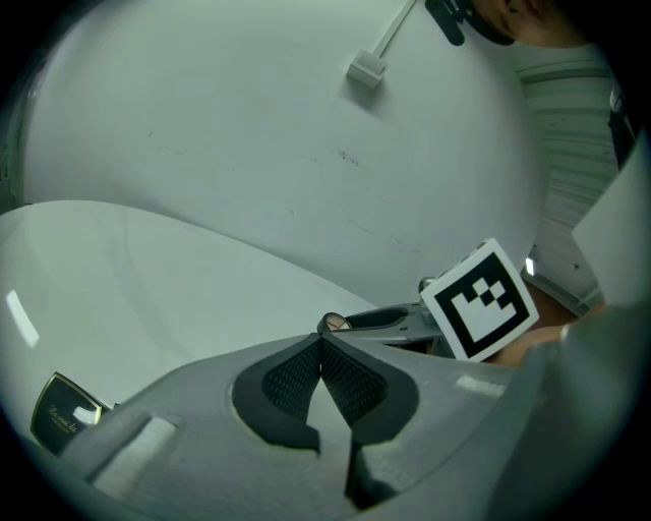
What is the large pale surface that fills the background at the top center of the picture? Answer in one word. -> Wall
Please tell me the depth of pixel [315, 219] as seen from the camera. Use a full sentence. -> In this image, the depth of pixel [315, 219] is roughly 41.7 cm.
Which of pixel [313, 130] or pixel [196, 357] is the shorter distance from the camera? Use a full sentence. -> Pixel [313, 130] and pixel [196, 357] differ in depth, and the closer of them is pixel [196, 357].
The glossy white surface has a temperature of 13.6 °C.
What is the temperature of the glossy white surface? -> The glossy white surface is at 13.6 °C.
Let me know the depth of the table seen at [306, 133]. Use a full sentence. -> Relative to the camera, the table seen at [306, 133] sits at a depth of 32.3 cm.
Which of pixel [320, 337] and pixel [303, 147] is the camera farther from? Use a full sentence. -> Seen from the camera, of pixel [320, 337] and pixel [303, 147] the further one is pixel [303, 147].
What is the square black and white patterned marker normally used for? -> Visual tracking and locating by cameras
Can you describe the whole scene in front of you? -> A gray gripper with black textured pads fills the bottom of the view, in front of a glossy white surface with a dark, gold-edged object at its left. Another gripper-like tool with a black and white square marker reaches in from the right, next to a person's arm. Behind them is a pale wall with some scuff marks, and part of a person's face shows at the top right.
